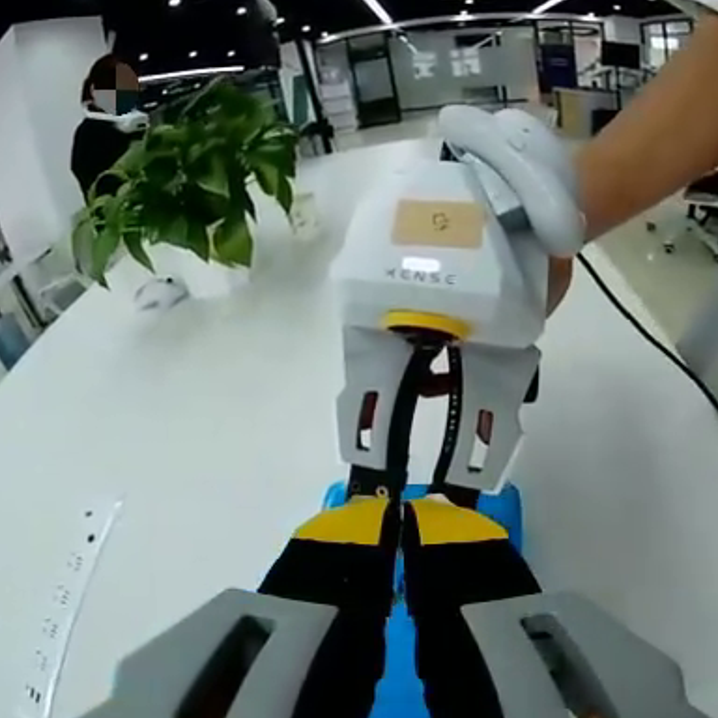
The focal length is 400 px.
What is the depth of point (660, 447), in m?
0.260
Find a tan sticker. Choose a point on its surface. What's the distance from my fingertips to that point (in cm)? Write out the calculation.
Where the fingertips would meet: at (407, 507), depth ≈ 11.6 cm
Tan sticker: at (440, 225), depth ≈ 10.8 cm
Ahead = object depth − fingertip depth = 10.8 − 11.6 = -0.8 cm
Right of the fingertips ≈ 0.9 cm
Down from the fingertips ≈ -8.6 cm
Total distance = √(ahead² + right² + down²) = √((-0.8)² + 0.9² + (-8.6)²) = 8.7 cm
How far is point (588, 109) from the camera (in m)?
3.787
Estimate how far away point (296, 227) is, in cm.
73.0
